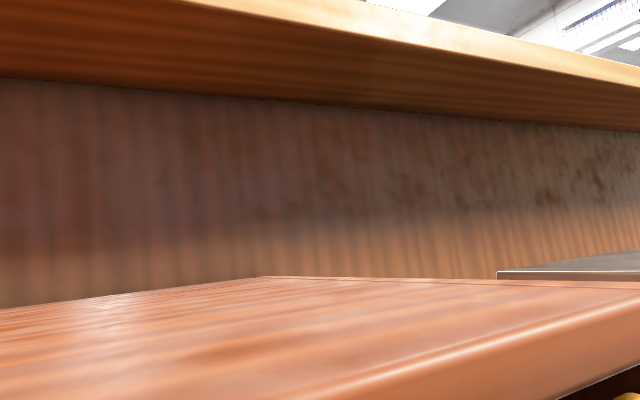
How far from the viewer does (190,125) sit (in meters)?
0.42

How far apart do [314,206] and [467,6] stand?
3.16 metres

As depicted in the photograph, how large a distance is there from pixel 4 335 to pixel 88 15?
0.23 metres

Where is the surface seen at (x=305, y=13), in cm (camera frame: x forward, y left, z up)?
(32.4, 1.2, 15.1)

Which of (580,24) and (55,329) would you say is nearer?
(55,329)

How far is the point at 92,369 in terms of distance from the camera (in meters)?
0.08

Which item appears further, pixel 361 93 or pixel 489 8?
pixel 489 8

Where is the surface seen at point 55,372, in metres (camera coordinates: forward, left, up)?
(0.083, 0.055, -0.036)

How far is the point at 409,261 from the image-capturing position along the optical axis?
20.39 inches

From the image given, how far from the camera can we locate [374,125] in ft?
1.73

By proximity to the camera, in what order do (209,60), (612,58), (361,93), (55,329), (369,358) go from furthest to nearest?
(612,58) > (361,93) > (209,60) > (55,329) > (369,358)

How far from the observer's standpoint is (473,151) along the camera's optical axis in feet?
1.99

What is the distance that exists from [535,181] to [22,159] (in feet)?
2.26

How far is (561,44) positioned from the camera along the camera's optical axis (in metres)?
3.09

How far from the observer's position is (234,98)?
1.459ft

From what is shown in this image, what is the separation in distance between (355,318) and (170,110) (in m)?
0.36

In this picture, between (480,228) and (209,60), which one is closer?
(209,60)

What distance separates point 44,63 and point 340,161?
30.9 cm

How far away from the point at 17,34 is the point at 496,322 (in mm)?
365

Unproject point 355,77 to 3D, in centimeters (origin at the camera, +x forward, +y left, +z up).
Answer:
(43.0, -3.8, 13.1)

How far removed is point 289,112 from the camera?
473 mm

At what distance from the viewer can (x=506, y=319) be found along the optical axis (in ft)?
0.29

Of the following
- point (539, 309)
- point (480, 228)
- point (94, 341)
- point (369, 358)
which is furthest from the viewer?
point (480, 228)
